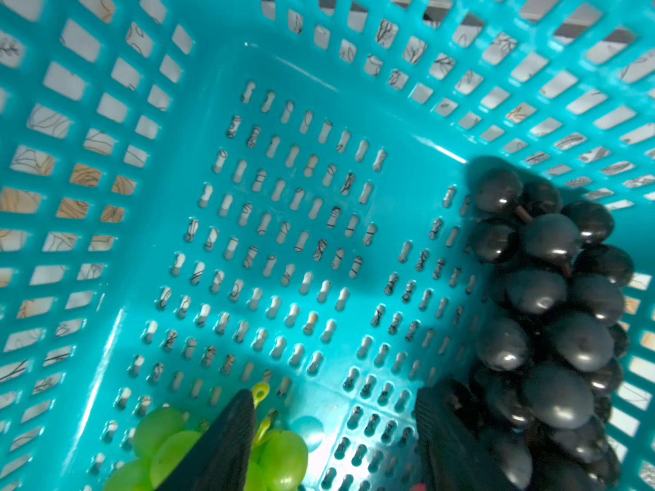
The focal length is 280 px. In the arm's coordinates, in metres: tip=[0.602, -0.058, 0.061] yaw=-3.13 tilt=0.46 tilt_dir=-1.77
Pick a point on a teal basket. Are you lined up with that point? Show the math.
Teal basket: at (202, 205)
Spot straight below the gripper: (323, 357)
Offset right in the picture ~ -0.052 m
Offset up in the picture ~ 0.066 m
Picture right, in the arm's axes = (cos(yaw), sin(yaw)) = (cos(-3.13), sin(-3.13)) = (-1.000, -0.012)
Picture up, in the arm's axes = (-sin(yaw), cos(yaw)) = (0.012, -1.000)
Move = offset right * picture right + offset up * picture up = -0.052 * (-1.000, -0.012) + 0.066 * (0.012, -1.000) = (0.053, -0.065) m
New position = tip + move = (0.602, -0.058) + (0.053, -0.065) = (0.655, -0.123) m
Length of the move = sqrt(0.053**2 + (-0.065)**2) = 0.084 m
Lined up (within 0.02 m)? 0.084 >= 0.02, so no
